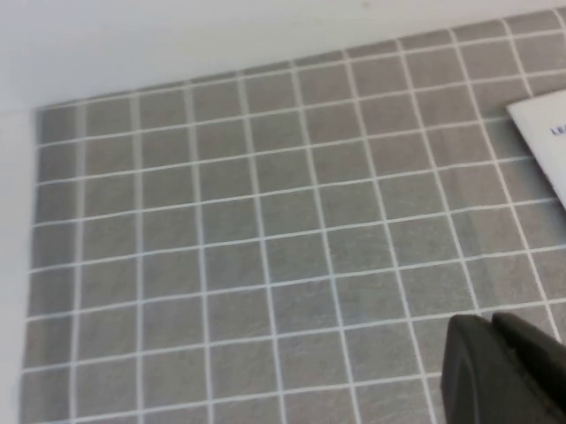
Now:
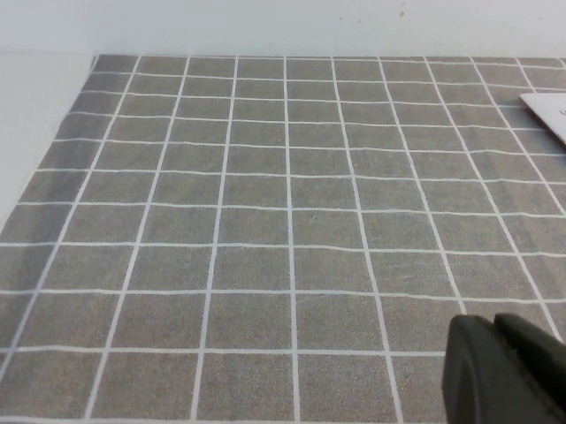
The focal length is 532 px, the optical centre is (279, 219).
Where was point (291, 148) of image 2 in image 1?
[262, 241]
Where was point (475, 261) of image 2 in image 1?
hidden
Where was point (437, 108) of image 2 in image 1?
[414, 138]
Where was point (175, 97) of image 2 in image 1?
[132, 174]
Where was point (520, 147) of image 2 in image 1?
[504, 195]
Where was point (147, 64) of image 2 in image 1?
[92, 120]
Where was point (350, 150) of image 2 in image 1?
[323, 233]
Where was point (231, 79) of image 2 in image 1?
[186, 129]
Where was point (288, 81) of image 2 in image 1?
[249, 119]
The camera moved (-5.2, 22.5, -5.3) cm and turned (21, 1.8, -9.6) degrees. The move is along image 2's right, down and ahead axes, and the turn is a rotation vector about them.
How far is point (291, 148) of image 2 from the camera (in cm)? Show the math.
Same point in image 1: (262, 241)
Lens distortion: small
With the camera's turn undone = (262, 241) rotated by (-21, -1.8, 9.6) degrees = (222, 443)
Parallax in y = 443 - 148 = 295 px
Pixels from centre = 443 - 219 = 224 px
Depth = (focal length · move down - pixels from centre · move ahead) / parallax = (532 · 22.5 - 224 · (-5.3)) / 295 = (11970 - (-1187.2)) / 295 = 13157.2 / 295 = 44.6 cm
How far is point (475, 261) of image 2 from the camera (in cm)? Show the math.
Same point in image 1: hidden, so can't triangulate
Estimated depth ≈ 34.8 cm
